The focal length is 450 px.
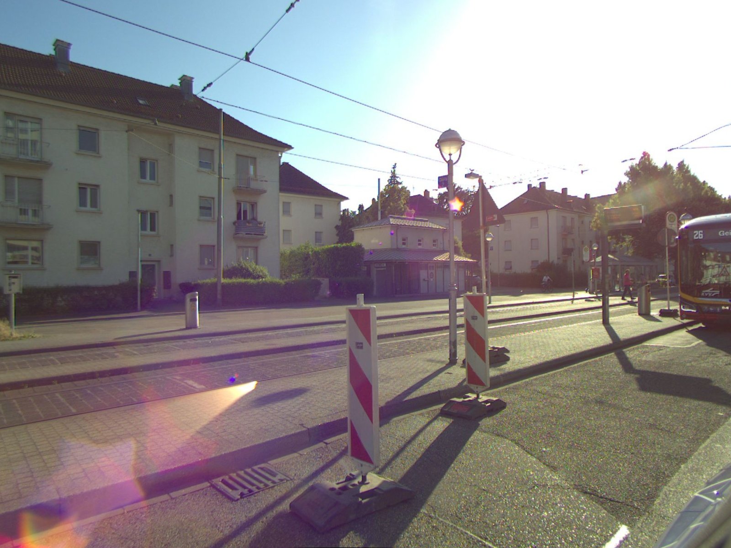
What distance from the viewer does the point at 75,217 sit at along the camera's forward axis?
22.5 metres

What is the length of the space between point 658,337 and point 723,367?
382 centimetres

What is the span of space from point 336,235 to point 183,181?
86.5ft

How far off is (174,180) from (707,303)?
2520cm

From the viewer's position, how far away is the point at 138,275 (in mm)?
25177

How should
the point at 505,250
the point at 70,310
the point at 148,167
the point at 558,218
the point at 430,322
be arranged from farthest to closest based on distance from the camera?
the point at 505,250
the point at 558,218
the point at 148,167
the point at 70,310
the point at 430,322

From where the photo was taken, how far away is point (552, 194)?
2603 inches

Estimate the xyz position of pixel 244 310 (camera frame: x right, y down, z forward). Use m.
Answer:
(-5.65, 1.65, 20.90)

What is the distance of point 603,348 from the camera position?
913 centimetres

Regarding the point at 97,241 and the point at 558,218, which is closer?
the point at 97,241

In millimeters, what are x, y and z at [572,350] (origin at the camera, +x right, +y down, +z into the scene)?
(3686, 1318, 8295)

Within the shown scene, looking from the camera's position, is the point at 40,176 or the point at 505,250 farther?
the point at 505,250

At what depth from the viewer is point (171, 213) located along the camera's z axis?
26238mm

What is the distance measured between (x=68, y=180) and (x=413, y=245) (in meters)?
24.3

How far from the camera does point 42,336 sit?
36.8ft

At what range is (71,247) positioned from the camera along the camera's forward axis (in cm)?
2239

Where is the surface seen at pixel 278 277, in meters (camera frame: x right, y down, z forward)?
(-5.96, 0.26, 30.92)

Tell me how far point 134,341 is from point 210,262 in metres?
17.2

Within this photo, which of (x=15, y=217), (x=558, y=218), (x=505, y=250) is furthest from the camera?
(x=505, y=250)

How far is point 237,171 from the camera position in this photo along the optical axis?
2874 centimetres

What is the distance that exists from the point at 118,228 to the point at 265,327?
15.0 m

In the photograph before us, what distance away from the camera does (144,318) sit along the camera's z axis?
57.5ft

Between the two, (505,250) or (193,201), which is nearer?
(193,201)
